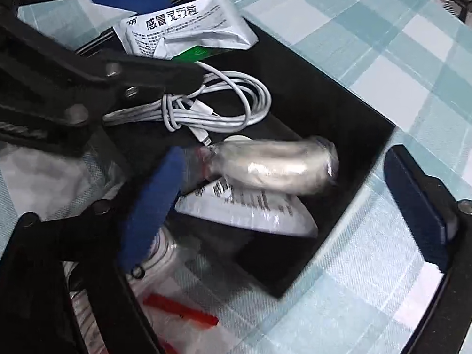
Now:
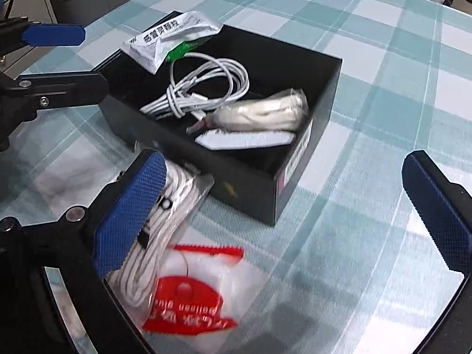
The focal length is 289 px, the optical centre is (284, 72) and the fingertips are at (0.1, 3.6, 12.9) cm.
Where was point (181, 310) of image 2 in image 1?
out of view
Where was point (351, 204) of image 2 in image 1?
[346, 282]
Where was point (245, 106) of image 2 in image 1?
[259, 157]
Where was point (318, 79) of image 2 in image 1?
[358, 136]
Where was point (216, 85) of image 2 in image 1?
[227, 97]
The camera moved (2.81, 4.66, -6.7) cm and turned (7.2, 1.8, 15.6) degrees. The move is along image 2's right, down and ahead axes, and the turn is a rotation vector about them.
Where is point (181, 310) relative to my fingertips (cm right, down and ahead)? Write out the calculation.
Match in image 1: out of view, so can't triangulate
Depth ≈ 12.5 cm
Right of the camera ≈ -6.4 cm
Down from the camera ≈ 14.7 cm
From the fingertips = (right, down, depth) - fingertips = (-6.4, 14.7, 12.5) - (0.1, 3.6, 12.9) = (-6.5, 11.1, -0.4) cm
If I closed now, would that point be between the fingertips? no
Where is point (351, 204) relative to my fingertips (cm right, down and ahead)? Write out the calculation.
Match in image 1: (346, 282)
Lens distortion: too large to triangulate
Depth ≈ 21.7 cm
Right of the camera ≈ 5.6 cm
Down from the camera ≈ 10.9 cm
From the fingertips = (right, down, depth) - fingertips = (5.6, 10.9, 21.7) - (0.1, 3.6, 12.9) = (5.5, 7.3, 8.8) cm
If I closed now, would that point be between the fingertips? no
